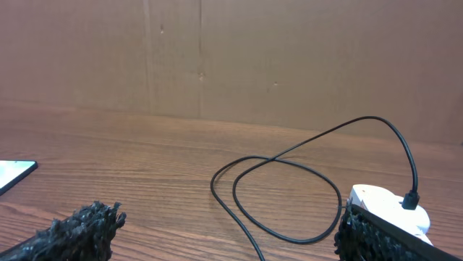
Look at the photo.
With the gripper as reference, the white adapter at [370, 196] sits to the right.
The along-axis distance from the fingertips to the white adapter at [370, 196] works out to 0.175 meters.
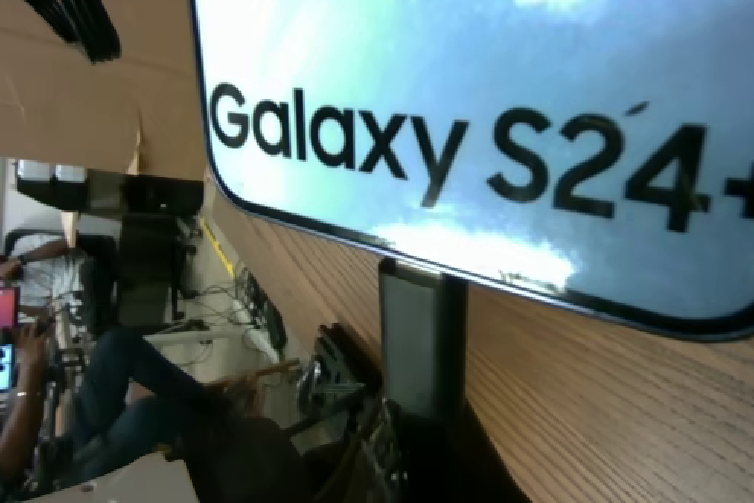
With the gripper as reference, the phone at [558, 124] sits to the right.
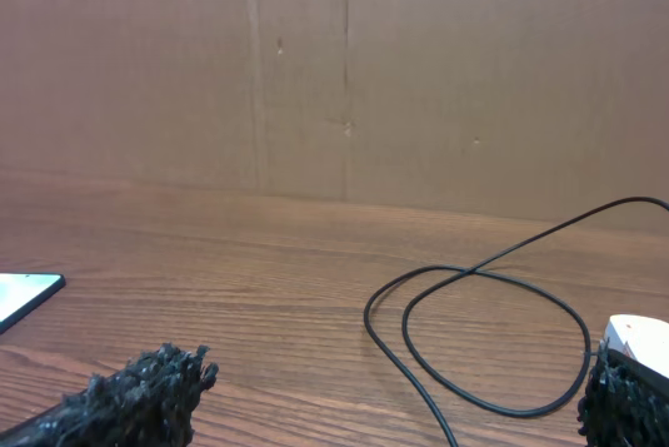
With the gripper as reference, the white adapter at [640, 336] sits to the right.
